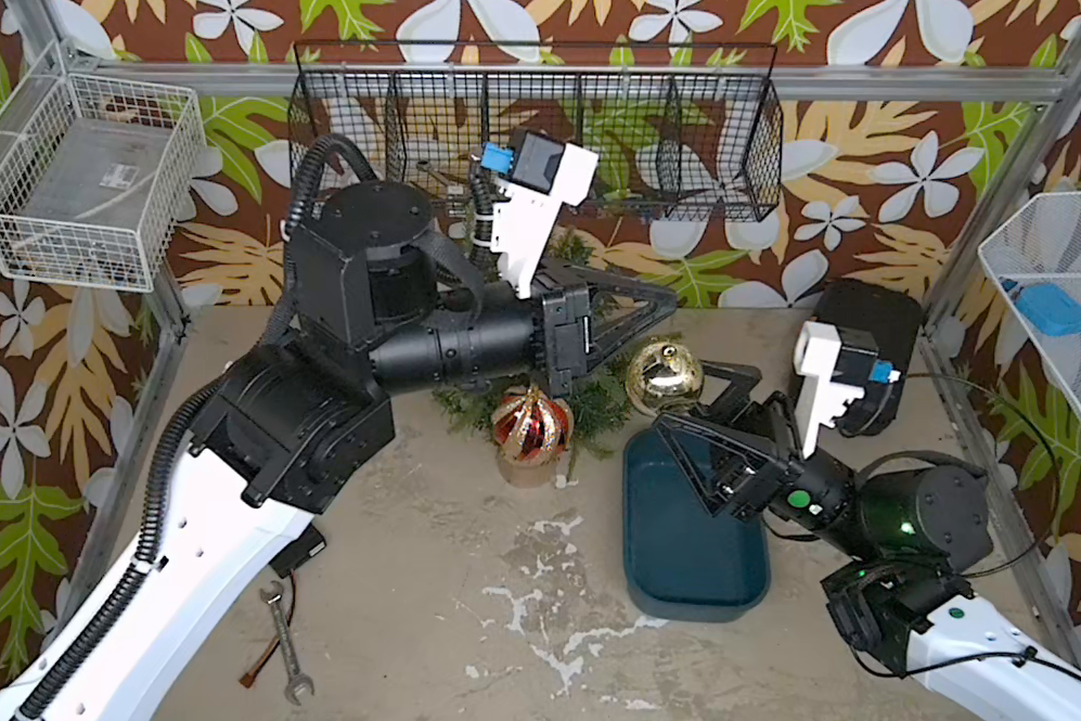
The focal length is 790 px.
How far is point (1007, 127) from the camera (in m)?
1.024
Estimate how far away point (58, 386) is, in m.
0.969
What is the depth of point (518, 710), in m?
0.863
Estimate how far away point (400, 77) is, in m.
0.930
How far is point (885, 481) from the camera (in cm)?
54.6
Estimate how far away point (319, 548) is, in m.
0.966
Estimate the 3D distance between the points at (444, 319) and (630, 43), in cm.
63.3
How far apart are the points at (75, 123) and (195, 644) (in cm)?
77.5
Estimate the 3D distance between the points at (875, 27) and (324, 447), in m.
0.858
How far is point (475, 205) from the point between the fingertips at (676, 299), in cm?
14.2
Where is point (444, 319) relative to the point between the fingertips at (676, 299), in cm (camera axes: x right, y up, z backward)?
-14.2, -1.7, 5.1
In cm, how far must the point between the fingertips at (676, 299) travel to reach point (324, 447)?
23.8
